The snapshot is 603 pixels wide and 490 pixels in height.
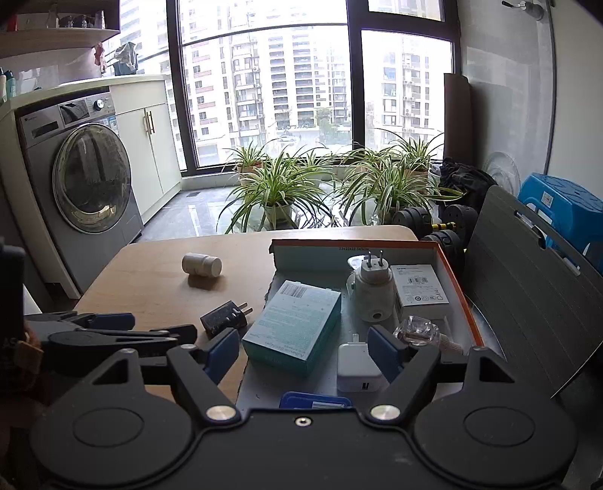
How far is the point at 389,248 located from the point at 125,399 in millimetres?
353

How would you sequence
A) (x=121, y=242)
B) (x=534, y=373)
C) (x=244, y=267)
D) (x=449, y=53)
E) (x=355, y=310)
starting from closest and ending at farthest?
(x=355, y=310)
(x=244, y=267)
(x=534, y=373)
(x=121, y=242)
(x=449, y=53)

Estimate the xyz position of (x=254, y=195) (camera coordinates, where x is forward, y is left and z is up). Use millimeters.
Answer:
(1209, 215, 305)

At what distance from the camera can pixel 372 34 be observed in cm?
131.5

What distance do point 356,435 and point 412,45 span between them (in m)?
2.075

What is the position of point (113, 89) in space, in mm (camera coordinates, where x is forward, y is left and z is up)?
(963, 959, 885)

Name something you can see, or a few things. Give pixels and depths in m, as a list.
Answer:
- grey slatted panel (528, 301): 0.543 m
- washing machine (82, 173): 0.860 m
- open cardboard box (354, 244): 0.369 m
- small white carton (418, 288): 0.309 m
- white charger (356, 367): 0.230 m
- teal carton (298, 323): 0.275 m

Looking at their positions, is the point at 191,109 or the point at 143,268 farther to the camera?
the point at 191,109

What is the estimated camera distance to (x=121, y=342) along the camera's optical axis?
0.135m

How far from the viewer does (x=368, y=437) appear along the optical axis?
0.049 m

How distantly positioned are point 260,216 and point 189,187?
3.278ft

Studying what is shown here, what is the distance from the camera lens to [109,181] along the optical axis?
3.411ft

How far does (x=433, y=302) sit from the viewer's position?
0.951ft

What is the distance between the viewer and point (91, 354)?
113 millimetres

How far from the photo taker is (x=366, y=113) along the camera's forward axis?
163.5 centimetres

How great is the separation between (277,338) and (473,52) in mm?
1977

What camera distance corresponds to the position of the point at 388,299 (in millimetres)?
288

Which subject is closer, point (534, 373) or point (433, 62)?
point (534, 373)
